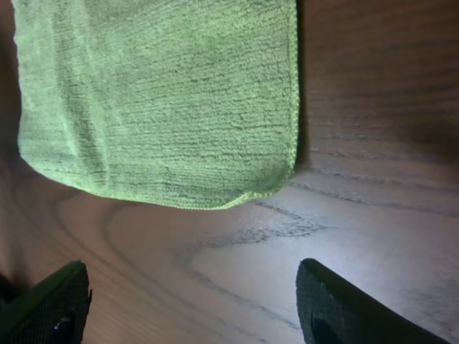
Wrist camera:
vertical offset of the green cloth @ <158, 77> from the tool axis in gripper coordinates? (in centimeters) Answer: 4.4 cm up.
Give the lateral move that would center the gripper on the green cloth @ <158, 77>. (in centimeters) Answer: 1.9 cm left.
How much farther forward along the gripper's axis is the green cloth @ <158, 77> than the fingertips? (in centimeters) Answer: 12.5 cm.
